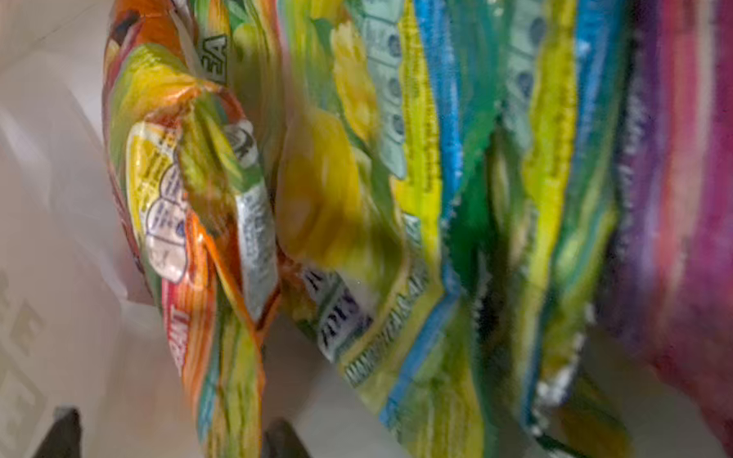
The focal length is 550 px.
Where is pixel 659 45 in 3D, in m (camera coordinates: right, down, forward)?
(0.040, -0.026, 0.097)

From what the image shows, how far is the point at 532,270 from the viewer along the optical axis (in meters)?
0.125

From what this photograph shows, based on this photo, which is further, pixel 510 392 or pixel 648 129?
pixel 510 392

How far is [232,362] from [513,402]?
6.4cm

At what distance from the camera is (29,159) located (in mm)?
195

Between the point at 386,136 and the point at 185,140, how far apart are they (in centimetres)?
4.5

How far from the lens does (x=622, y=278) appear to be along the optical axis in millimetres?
125

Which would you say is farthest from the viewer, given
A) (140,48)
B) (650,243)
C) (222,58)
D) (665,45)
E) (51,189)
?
(51,189)

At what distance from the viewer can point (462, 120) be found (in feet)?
0.377

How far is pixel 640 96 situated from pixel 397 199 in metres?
0.051

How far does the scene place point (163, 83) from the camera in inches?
4.93

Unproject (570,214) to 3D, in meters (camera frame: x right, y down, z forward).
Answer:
(0.033, -0.004, 0.116)

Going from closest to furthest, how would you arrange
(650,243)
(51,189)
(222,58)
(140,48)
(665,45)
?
(665,45) < (650,243) < (140,48) < (222,58) < (51,189)

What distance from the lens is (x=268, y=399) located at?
21.6cm

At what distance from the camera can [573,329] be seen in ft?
0.432

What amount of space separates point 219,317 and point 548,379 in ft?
0.228

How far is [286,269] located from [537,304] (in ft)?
0.270

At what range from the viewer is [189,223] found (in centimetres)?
11.8

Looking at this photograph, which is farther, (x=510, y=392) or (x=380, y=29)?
(x=510, y=392)

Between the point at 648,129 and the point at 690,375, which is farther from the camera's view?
the point at 690,375

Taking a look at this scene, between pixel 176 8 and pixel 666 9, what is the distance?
134mm

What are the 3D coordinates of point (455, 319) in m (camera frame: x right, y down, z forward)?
(0.018, 0.019, 0.149)

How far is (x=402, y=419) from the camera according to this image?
174 millimetres
